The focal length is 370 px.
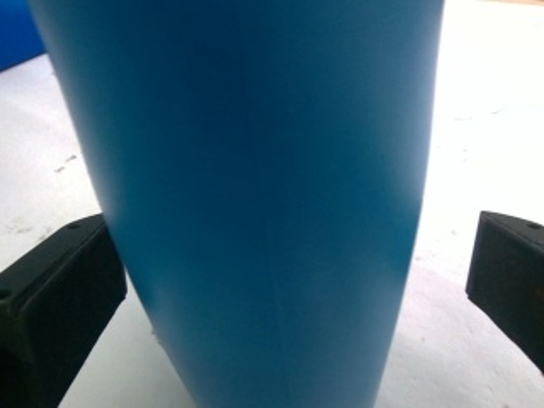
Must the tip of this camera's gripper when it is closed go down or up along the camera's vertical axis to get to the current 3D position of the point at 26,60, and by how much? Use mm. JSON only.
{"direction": "up", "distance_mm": 139}

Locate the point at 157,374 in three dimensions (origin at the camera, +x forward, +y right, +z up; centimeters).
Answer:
(11.9, -3.7, -5.6)

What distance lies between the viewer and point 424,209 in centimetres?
16.2

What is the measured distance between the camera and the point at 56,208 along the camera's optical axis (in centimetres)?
18.1

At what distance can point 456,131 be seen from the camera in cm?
19.9

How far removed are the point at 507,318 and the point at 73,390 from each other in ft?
0.411

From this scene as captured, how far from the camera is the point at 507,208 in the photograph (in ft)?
0.519

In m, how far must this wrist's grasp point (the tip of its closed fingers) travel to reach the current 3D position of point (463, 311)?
0.068

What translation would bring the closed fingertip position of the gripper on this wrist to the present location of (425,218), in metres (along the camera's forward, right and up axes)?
(0.046, 0.060, 0.000)

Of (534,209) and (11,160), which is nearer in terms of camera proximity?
(534,209)

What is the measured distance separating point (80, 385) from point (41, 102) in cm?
23.0

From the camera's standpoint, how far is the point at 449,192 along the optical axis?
167 mm

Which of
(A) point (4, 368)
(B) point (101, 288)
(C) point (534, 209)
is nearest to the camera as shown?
(A) point (4, 368)

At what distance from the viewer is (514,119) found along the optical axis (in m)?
0.203

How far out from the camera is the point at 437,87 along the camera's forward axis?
233 mm

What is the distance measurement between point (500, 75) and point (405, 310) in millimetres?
189

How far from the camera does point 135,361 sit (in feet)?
0.401

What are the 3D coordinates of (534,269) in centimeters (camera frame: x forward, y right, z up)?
(7.1, 5.0, -1.2)

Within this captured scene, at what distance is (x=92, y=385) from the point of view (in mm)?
118

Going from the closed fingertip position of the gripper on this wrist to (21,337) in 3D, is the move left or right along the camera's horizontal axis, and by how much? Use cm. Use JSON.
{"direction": "left", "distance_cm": 4.5}

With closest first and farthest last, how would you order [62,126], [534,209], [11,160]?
1. [534,209]
2. [11,160]
3. [62,126]

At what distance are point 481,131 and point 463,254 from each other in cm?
8.7

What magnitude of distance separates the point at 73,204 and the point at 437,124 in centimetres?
19.6

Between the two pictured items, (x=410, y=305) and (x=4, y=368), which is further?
(x=410, y=305)

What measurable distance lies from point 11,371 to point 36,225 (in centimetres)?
13.8

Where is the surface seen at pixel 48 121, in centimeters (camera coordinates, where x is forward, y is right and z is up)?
(24.7, -15.3, 5.6)
